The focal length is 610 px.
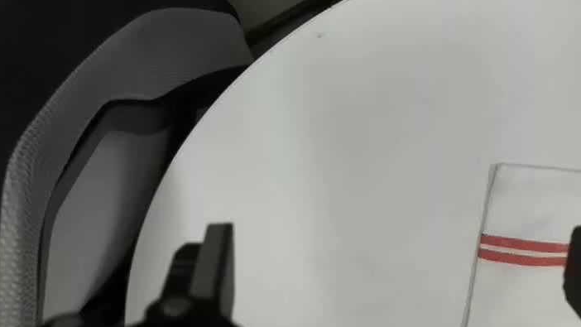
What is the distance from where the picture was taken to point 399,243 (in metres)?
0.588

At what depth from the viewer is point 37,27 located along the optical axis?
0.975 meters

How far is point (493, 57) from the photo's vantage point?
536 mm

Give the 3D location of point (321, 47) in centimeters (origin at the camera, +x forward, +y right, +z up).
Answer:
(56.4, 2.9, 10.7)

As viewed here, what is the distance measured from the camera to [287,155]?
0.592m

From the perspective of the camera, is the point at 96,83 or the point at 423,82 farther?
the point at 423,82

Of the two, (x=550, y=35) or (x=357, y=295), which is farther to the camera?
(x=357, y=295)

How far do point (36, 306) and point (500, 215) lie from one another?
0.399 meters

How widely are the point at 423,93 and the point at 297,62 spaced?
119 mm

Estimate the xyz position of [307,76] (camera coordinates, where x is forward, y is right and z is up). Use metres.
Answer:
(0.572, 0.016, 0.081)

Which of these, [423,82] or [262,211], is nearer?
[423,82]

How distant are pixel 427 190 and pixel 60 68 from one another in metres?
0.668

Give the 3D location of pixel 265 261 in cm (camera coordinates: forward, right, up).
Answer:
(62.5, -2.6, -10.1)

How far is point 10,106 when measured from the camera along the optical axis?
1027 millimetres

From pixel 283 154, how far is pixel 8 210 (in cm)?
28.0

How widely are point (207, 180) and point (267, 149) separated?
0.242ft

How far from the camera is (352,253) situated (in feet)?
1.972

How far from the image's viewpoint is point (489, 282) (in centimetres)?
57.7

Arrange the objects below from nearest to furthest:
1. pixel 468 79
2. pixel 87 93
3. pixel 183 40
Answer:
pixel 87 93, pixel 468 79, pixel 183 40

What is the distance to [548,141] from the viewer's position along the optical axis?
1.770 ft

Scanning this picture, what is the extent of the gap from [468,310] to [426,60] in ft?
0.802

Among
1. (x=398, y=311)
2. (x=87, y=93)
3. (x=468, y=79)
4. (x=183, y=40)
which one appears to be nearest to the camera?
(x=87, y=93)

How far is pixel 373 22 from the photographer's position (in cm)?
54.9
